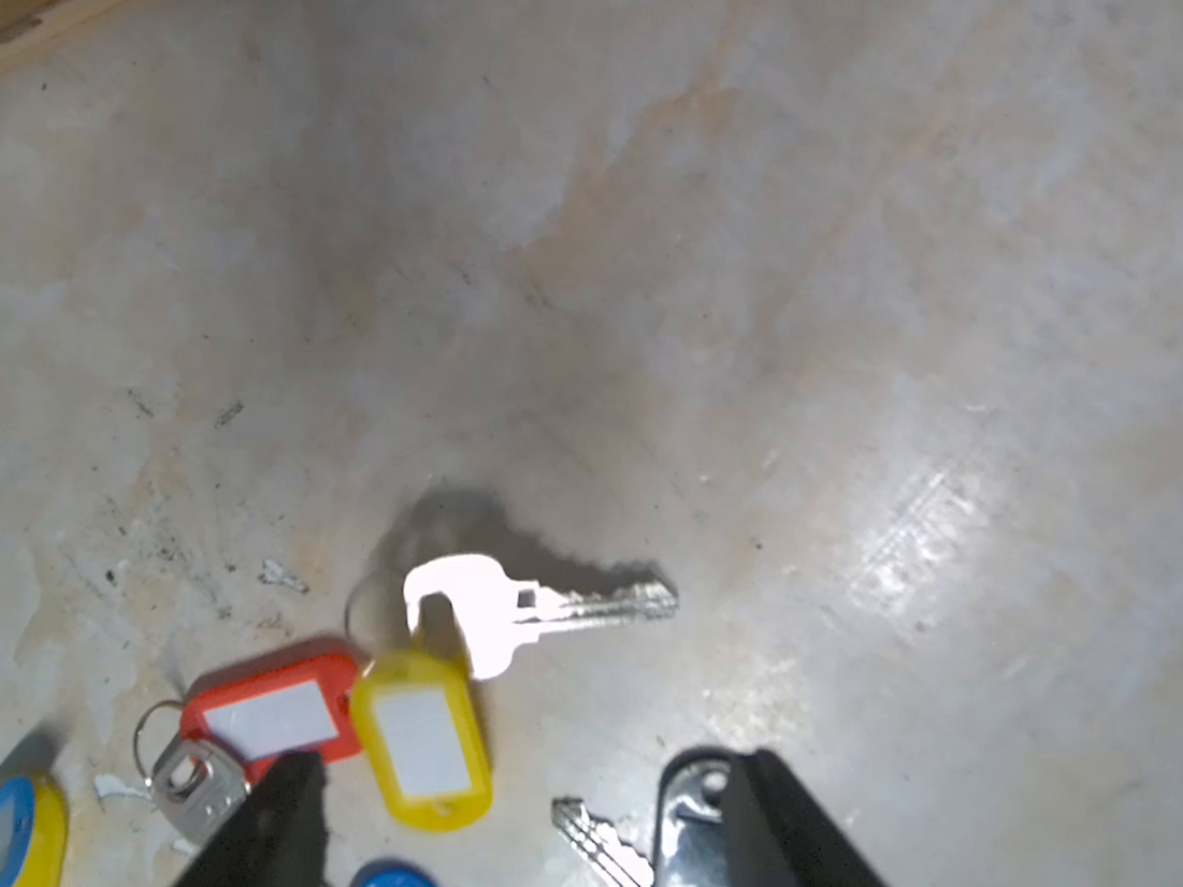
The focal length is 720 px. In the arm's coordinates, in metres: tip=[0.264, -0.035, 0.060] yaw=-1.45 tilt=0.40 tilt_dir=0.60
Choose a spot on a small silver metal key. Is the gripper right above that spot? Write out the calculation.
Small silver metal key: pixel (504, 608)
Spot straight below the gripper: (547, 620)
Gap right in the picture ≈ -0.009 m
Gap up in the picture ≈ 0.002 m
Picture right, in the arm's axes = (cos(yaw), sin(yaw)) = (cos(-1.45), sin(-1.45)) = (0.121, -0.993)
Picture up, in the arm's axes = (-sin(yaw), cos(yaw)) = (0.993, 0.121)
Move = gap right · picture right + gap up · picture up = -0.009 · (0.121, -0.993) + 0.002 · (0.993, 0.121) = (0.001, 0.009) m
Goal = tip + move = (0.264, -0.035) + (0.001, 0.009) = (0.265, -0.026) m
Distance to move = √(0.001² + 0.009²) = 0.009 m
Lined up (within 0.02 m)? 0.009 < 0.02, so yes
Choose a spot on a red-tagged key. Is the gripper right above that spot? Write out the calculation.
Red-tagged key: pixel (274, 707)
Spot straight below the gripper: (547, 620)
Gap right in the picture ≈ -0.060 m
Gap up in the picture ≈ -0.023 m
Picture right, in the arm's axes = (cos(yaw), sin(yaw)) = (cos(-1.45), sin(-1.45)) = (0.121, -0.993)
Picture up, in the arm's axes = (-sin(yaw), cos(yaw)) = (0.993, 0.121)
Move = gap right · picture right + gap up · picture up = -0.060 · (0.121, -0.993) + (-0.023) · (0.993, 0.121) = (-0.030, 0.057) m
Goal = tip + move = (0.264, -0.035) + (-0.030, 0.057) = (0.234, 0.022) m
Distance to move = √((-0.030)² + 0.057²) = 0.064 m
Lined up (within 0.02 m)? 0.064 ≥ 0.02, so no
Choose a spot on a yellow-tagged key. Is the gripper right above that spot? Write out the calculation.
Yellow-tagged key: pixel (410, 698)
Spot straight below the gripper: (547, 620)
Gap right in the picture ≈ -0.024 m
Gap up in the picture ≈ -0.010 m
Picture right, in the arm's axes = (cos(yaw), sin(yaw)) = (cos(-1.45), sin(-1.45)) = (0.121, -0.993)
Picture up, in the arm's axes = (-sin(yaw), cos(yaw)) = (0.993, 0.121)
Move = gap right · picture right + gap up · picture up = -0.024 · (0.121, -0.993) + (-0.010) · (0.993, 0.121) = (-0.013, 0.023) m
Goal = tip + move = (0.264, -0.035) + (-0.013, 0.023) = (0.251, -0.012) m
Distance to move = √((-0.013)² + 0.023²) = 0.026 m
Lined up (within 0.02 m)? 0.026 ≥ 0.02, so no
